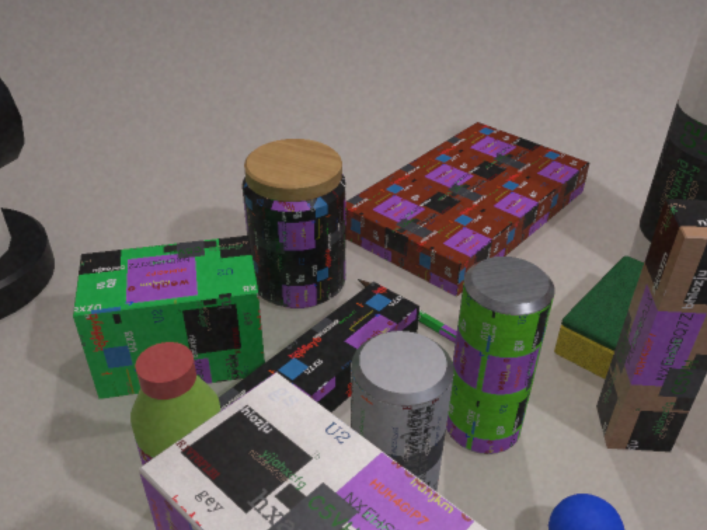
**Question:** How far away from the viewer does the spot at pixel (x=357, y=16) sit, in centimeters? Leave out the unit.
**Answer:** 117.7

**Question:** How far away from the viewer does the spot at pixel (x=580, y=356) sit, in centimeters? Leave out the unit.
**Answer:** 54.8

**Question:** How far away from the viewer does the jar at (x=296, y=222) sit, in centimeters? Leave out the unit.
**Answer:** 54.5

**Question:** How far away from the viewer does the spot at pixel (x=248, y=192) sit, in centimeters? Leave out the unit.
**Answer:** 55.5

